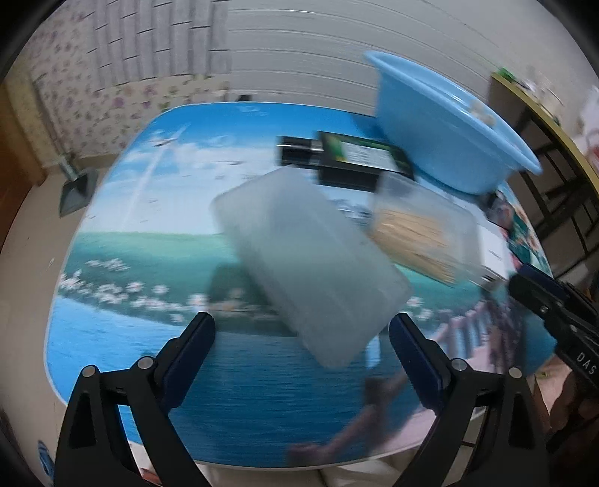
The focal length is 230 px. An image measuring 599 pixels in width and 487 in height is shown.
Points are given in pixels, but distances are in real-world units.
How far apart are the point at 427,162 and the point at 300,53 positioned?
2.039ft

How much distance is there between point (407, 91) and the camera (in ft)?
0.495

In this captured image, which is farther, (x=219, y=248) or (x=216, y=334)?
(x=219, y=248)

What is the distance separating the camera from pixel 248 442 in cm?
8.6

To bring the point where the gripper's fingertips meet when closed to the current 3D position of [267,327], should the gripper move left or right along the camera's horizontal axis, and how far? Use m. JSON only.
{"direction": "left", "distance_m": 0.018}

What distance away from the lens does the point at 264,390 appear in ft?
0.336

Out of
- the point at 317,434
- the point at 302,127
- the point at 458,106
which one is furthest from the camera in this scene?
the point at 302,127

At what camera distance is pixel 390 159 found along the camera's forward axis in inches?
7.05

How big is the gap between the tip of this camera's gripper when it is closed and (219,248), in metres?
0.064

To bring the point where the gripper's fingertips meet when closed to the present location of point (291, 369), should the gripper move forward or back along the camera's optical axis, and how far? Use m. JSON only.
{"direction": "back", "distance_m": 0.021}

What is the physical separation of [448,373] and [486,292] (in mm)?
144

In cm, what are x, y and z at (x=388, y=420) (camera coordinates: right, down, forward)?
(5.0, 9.7, 9.8)

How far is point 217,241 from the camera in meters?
0.144

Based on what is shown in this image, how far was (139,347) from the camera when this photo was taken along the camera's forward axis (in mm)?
101

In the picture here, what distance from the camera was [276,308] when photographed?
12.6 centimetres

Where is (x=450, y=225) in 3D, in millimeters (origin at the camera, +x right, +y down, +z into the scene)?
(112, -19, 145)

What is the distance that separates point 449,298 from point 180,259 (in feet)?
0.630

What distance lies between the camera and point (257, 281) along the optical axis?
131mm

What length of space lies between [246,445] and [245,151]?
0.735ft

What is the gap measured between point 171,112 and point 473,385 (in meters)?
0.374

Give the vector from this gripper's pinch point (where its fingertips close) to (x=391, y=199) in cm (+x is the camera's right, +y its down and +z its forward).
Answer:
(6.1, -6.9, 1.4)

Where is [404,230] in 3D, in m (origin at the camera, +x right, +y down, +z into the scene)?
(0.067, -0.013, 0.139)

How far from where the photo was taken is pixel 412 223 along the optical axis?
0.141 metres

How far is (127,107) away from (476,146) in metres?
1.123

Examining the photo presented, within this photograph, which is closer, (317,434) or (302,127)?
(317,434)

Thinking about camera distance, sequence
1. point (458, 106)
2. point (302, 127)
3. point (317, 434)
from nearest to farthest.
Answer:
point (317, 434)
point (458, 106)
point (302, 127)

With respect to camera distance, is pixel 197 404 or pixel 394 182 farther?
pixel 394 182
